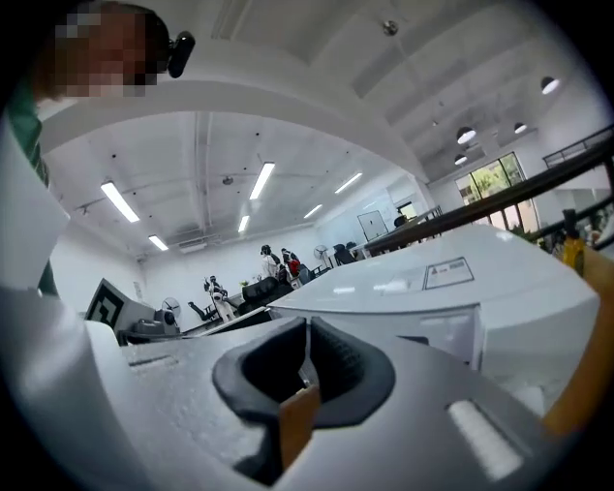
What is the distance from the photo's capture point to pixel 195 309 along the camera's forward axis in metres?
3.38

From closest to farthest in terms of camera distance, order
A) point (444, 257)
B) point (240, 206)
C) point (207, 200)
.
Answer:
point (444, 257)
point (207, 200)
point (240, 206)

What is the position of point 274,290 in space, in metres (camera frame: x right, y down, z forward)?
(-0.299, 0.410, 1.295)

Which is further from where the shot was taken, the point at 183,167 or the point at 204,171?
the point at 204,171

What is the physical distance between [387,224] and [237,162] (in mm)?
4525

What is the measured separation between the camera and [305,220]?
521.0cm

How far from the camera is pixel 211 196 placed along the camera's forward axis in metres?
3.03

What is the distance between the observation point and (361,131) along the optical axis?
4.969ft

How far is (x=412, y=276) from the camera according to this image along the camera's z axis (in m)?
0.14

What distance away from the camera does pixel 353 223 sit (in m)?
4.67

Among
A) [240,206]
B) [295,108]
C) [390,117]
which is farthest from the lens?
[240,206]

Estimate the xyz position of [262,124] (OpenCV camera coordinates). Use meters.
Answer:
(-0.747, -2.038, 1.986)

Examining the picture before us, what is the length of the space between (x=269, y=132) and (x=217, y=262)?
3.90m

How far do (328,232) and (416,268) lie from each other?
499.7 centimetres

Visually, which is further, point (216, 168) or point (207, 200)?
point (207, 200)

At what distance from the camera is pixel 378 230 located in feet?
14.23

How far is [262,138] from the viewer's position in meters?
2.24

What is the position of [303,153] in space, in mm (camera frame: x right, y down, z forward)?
(-77, -2011, 2876)

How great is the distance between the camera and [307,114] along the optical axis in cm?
99.7

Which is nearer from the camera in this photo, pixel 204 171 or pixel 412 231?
pixel 412 231

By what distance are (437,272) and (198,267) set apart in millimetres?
5231

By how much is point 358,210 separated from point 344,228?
78.1 centimetres

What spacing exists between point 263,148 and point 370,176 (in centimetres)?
348.9
